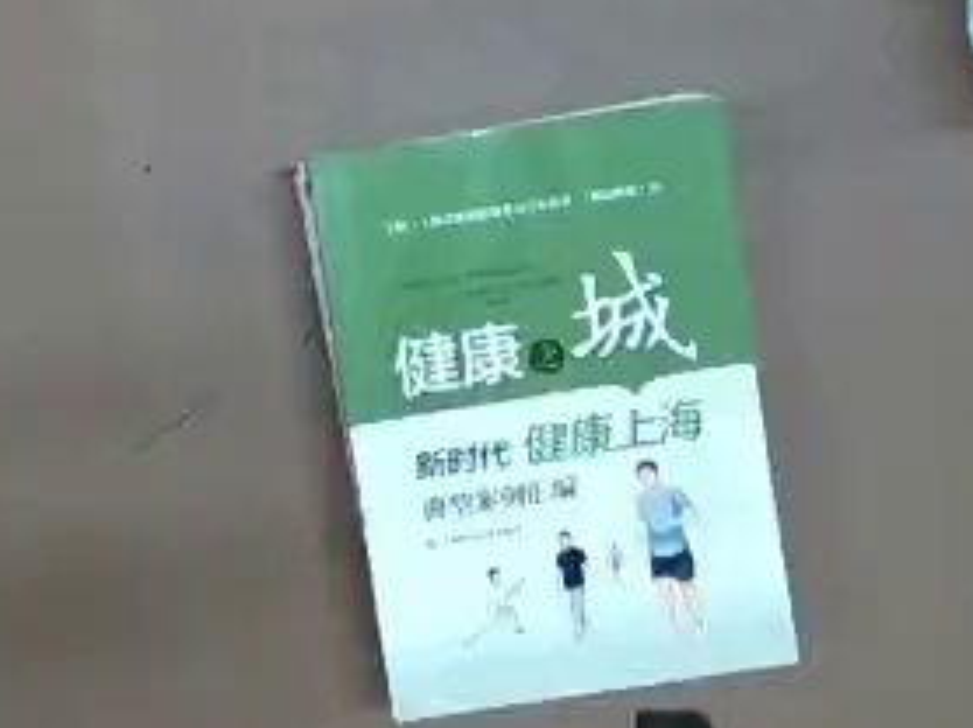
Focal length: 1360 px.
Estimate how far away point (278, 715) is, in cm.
60.1
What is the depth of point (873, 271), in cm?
61.0
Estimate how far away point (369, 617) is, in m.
0.602
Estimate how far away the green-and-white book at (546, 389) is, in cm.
56.9
